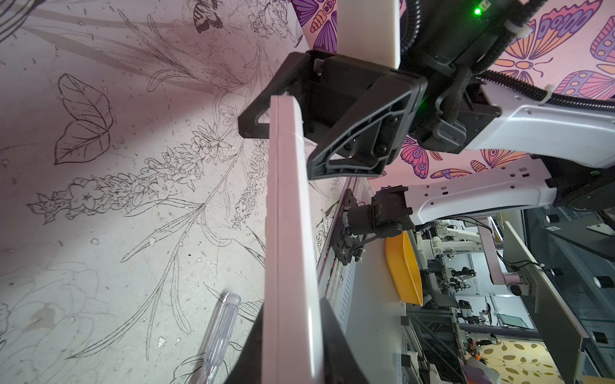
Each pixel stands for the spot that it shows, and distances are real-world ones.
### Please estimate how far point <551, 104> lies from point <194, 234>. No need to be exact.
39 centimetres

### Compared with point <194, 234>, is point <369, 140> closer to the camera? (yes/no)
Yes

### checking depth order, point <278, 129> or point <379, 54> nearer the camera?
Point <278, 129>

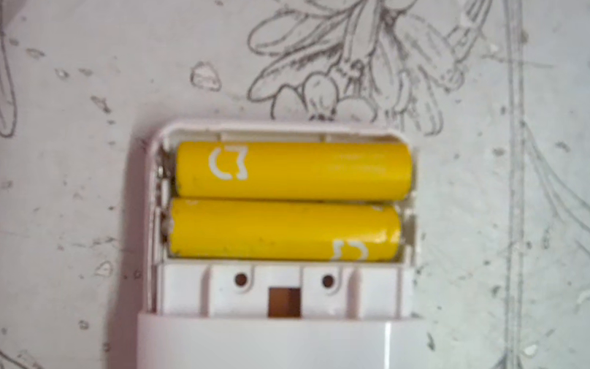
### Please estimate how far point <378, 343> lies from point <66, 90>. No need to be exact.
8 centimetres

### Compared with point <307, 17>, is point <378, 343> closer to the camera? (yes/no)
Yes

